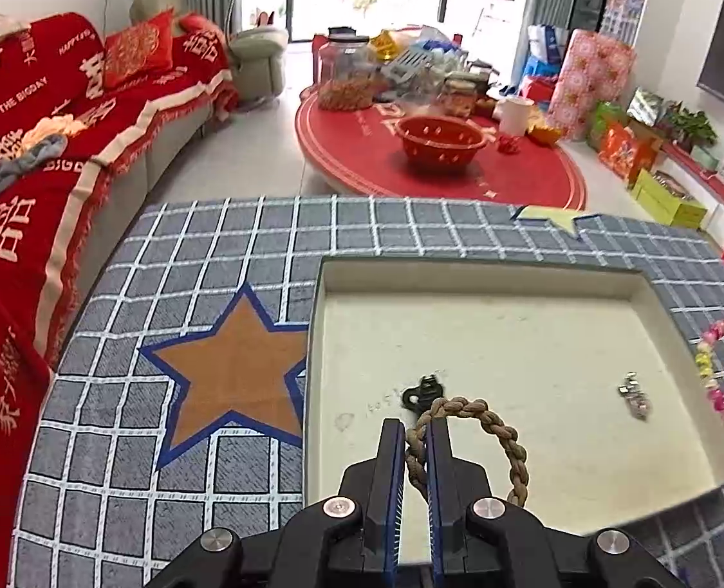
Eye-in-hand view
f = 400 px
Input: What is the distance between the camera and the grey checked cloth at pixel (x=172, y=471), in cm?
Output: 20.6 cm.
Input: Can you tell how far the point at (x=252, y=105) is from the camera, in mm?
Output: 2265 mm.
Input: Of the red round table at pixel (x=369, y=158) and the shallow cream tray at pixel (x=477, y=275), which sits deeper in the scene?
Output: The red round table.
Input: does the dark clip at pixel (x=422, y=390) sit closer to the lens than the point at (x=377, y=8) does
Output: Yes.
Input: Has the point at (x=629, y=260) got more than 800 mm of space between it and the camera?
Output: No.
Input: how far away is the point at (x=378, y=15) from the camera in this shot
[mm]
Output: 3617 mm.
